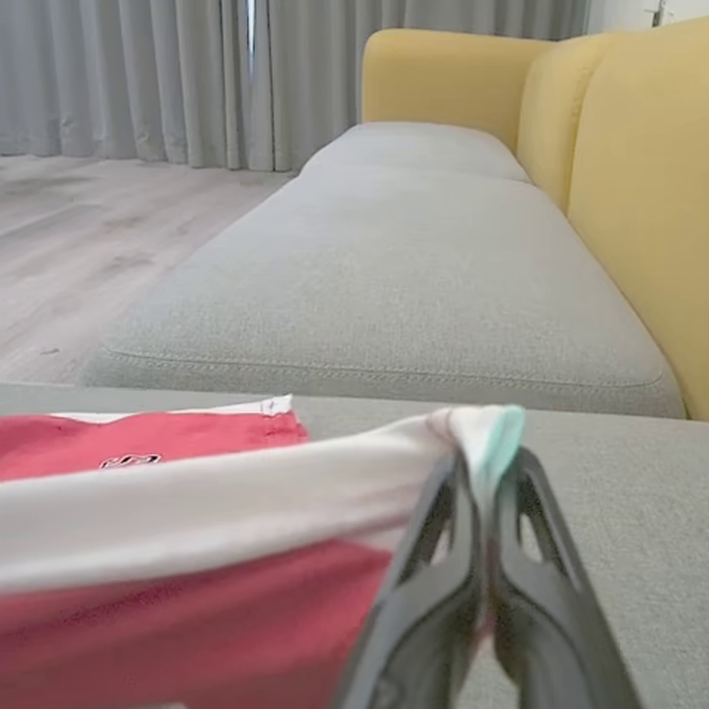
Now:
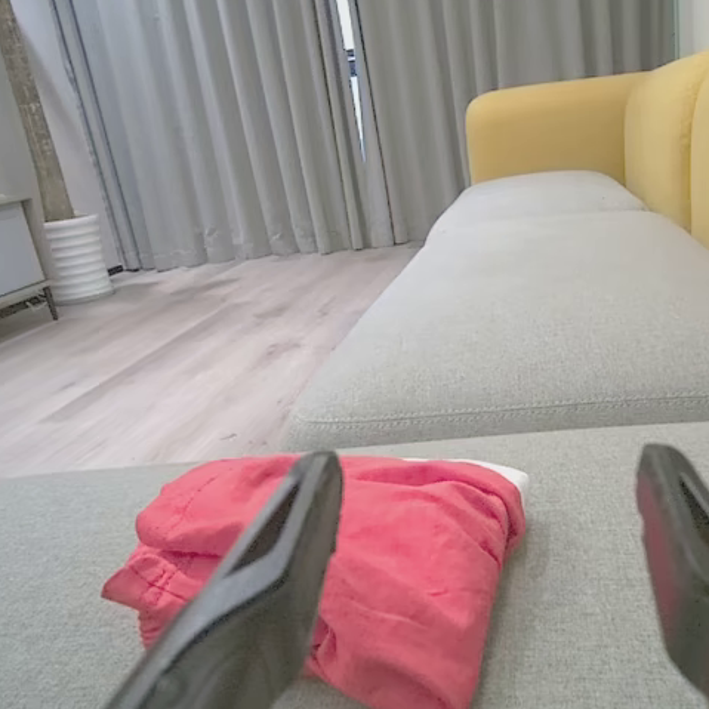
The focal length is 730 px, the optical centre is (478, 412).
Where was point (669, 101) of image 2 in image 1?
[566, 76]
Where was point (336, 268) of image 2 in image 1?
[205, 185]
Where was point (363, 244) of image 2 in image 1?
[239, 165]
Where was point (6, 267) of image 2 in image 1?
out of view
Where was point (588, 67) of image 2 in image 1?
[497, 24]
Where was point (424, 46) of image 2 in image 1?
out of view
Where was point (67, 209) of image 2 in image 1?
out of view
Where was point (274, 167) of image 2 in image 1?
[150, 63]
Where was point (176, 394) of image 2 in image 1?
out of view
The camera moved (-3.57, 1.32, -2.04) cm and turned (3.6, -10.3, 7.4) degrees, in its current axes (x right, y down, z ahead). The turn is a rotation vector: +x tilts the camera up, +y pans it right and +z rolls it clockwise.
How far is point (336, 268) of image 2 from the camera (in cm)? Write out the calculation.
Match in image 1: (205, 185)
Lens distortion: small
Corrected for the turn = (205, 185) rotated by (-3.6, 10.3, -7.4) degrees = (327, 271)
Shift in x = 327 - 336 = -9 px, too small to triangulate
Depth: about 328.9 cm
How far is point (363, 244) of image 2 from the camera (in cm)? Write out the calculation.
Match in image 1: (239, 165)
Lens distortion: small
Corrected for the turn = (239, 165) rotated by (-3.6, 10.3, -7.4) degrees = (355, 247)
Shift in x = 355 - 363 = -8 px, too small to triangulate
Depth: about 378.4 cm
